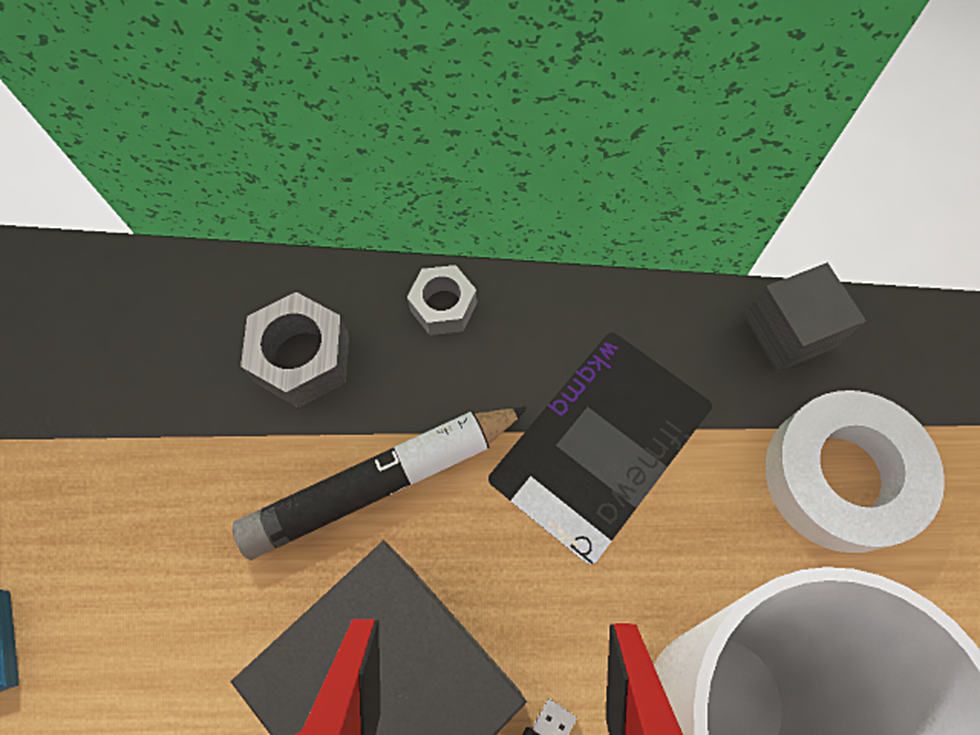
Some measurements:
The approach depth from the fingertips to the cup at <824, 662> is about 60mm.
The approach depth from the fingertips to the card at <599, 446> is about 143mm.
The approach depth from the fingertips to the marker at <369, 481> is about 119mm.
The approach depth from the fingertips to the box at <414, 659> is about 41mm.
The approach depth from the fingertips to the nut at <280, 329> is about 161mm.
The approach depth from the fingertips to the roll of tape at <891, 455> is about 129mm.
